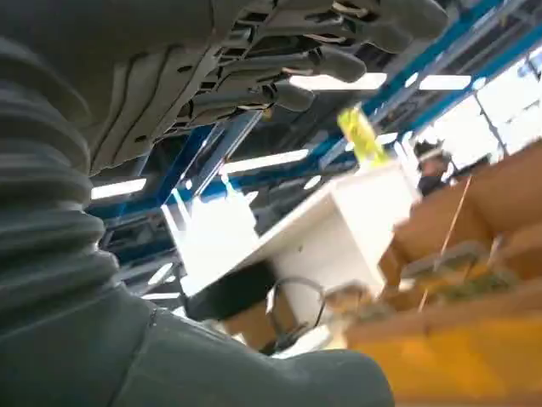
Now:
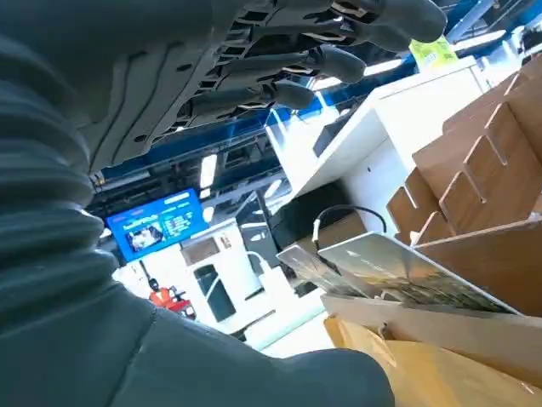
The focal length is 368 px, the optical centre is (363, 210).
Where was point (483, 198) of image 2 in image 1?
[467, 250]
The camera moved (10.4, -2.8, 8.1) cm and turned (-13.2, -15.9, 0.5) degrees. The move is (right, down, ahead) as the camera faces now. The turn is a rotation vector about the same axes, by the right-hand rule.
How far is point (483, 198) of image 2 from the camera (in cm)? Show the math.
Same point in image 1: (467, 250)
Lens distortion: small
Without the rotation = (467, 250) rotated by (13.2, 15.9, -0.5) degrees = (591, 162)
Parallax in x = 591 - 483 = 108 px
Pixels from centre = 591 - 363 = 228 px
Depth = (focal length × move right - pixels from centre × move ahead) / parallax = (368 × 10.4 - 228 × 8.1) / 108 = (3827.2 - 1846.8) / 108 = 1980.4 / 108 = 18.3 cm
